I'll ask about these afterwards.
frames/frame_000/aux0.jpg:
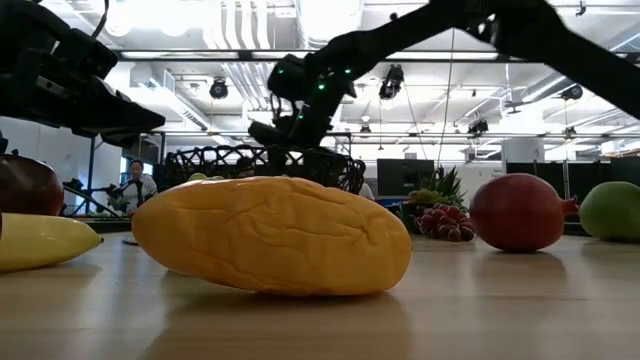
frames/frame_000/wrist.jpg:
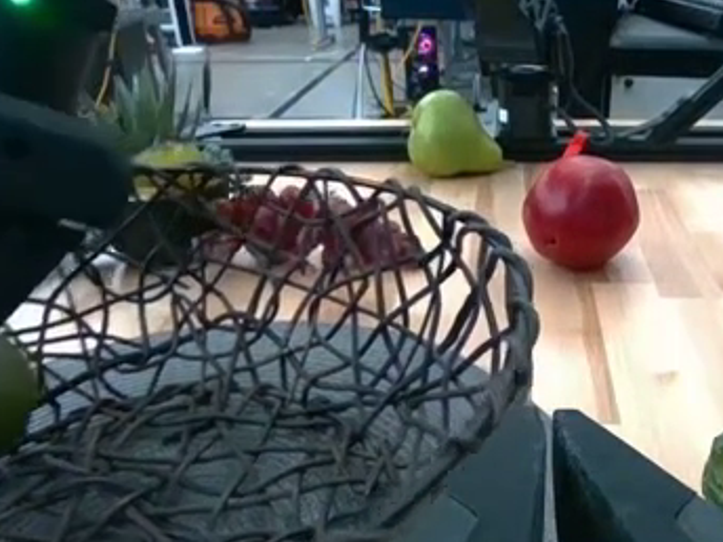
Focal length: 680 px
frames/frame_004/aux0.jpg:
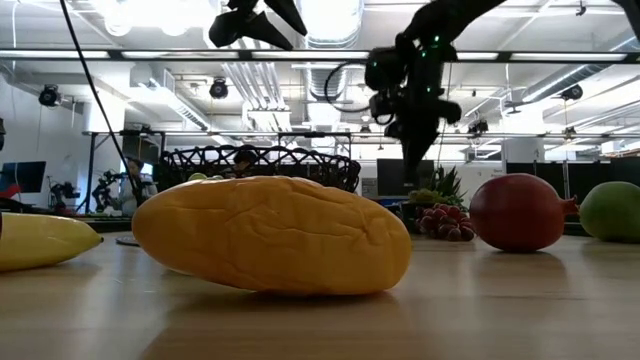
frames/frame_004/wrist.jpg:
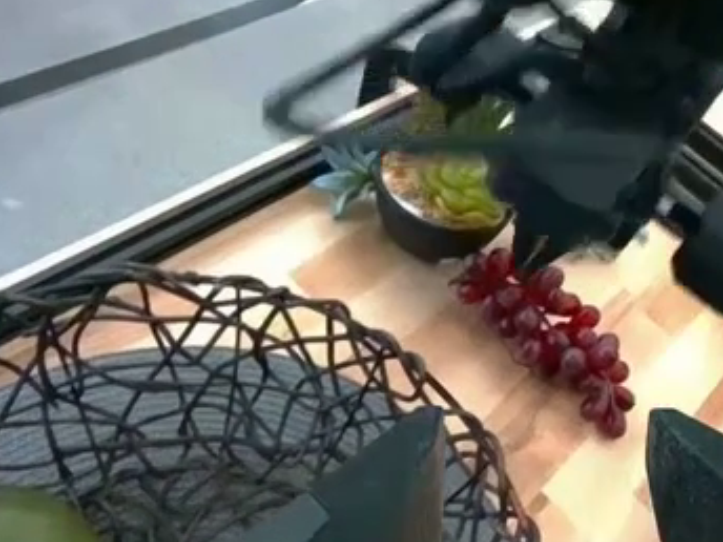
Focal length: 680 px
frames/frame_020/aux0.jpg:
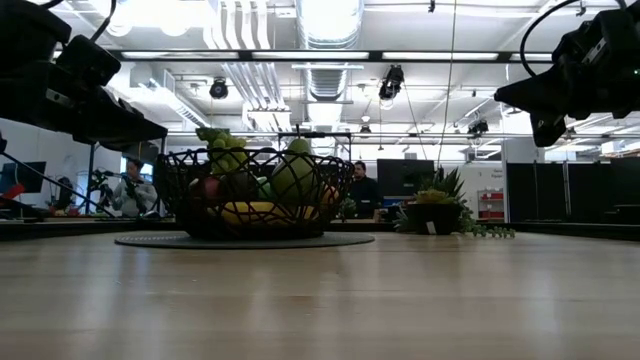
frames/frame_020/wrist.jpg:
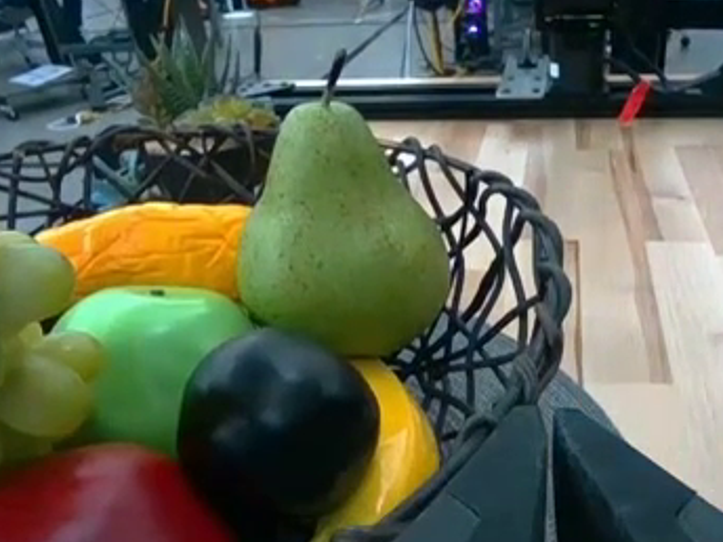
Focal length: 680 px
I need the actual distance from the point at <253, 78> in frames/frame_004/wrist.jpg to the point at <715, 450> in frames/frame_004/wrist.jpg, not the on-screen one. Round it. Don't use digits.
seventy-four inches

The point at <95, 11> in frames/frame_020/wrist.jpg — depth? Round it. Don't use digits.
one hundred seventy-nine inches

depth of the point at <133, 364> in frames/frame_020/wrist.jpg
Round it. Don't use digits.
eight inches

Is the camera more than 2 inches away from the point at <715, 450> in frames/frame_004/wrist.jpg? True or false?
true

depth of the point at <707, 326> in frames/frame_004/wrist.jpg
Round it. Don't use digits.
twenty inches

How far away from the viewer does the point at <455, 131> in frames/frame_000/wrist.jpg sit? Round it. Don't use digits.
twenty-three inches

